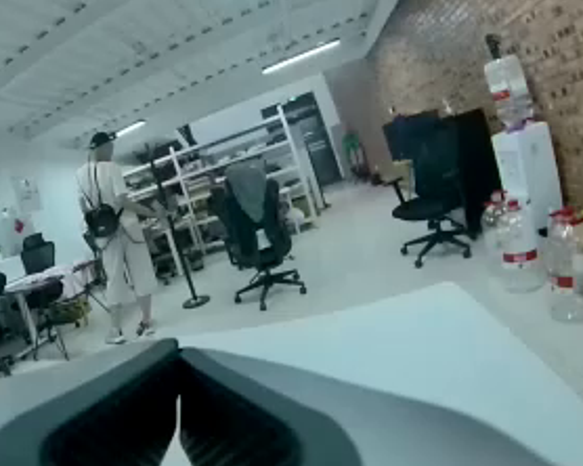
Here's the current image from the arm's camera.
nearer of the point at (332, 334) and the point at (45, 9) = The point at (332, 334).
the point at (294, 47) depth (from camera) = 4.29m.
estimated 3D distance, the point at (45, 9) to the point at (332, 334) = 2.86m.
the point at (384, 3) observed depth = 3.36m.
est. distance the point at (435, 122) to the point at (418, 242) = 1.01m.
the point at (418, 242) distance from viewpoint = 2.90m.
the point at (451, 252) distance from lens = 2.63m.
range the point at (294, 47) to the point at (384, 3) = 1.46m.
